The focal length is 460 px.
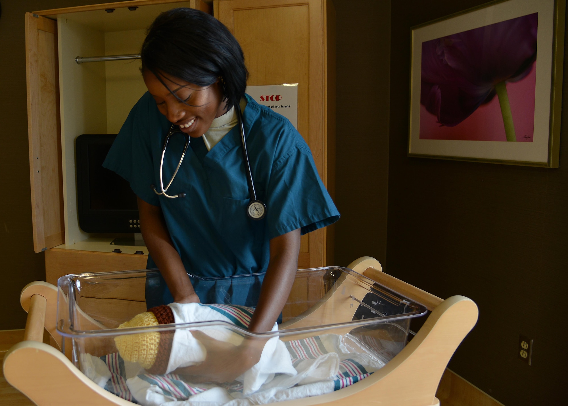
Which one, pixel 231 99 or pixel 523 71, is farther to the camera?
pixel 523 71

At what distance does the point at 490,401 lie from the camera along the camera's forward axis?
207 cm

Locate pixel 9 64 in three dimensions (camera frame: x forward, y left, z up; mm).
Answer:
(2697, 1613, 815)

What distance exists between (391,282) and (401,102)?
1891mm

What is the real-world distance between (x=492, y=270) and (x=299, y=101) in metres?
1.13

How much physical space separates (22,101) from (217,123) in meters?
2.20

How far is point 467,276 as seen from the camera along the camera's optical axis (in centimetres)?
217

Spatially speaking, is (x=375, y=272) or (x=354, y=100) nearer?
(x=375, y=272)

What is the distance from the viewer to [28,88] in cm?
219

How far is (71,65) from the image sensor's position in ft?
7.92

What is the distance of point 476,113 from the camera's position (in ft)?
6.81

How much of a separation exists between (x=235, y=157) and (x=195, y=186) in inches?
4.6

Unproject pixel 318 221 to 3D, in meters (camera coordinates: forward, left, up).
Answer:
(1.02, -0.08, -0.04)

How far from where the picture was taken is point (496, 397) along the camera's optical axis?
6.70 ft

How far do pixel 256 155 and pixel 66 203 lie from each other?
178 centimetres

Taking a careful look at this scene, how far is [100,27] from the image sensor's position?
2.62 m

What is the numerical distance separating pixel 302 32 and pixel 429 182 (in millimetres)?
1015

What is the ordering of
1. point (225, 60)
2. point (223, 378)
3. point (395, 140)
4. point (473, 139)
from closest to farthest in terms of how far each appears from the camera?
point (223, 378) < point (225, 60) < point (473, 139) < point (395, 140)

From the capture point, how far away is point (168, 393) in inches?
26.8

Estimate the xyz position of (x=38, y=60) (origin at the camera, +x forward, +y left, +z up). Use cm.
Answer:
(225, 120, 70)

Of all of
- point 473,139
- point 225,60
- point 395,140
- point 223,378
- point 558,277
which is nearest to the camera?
point 223,378

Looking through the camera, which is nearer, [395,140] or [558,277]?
[558,277]

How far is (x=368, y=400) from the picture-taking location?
76 cm
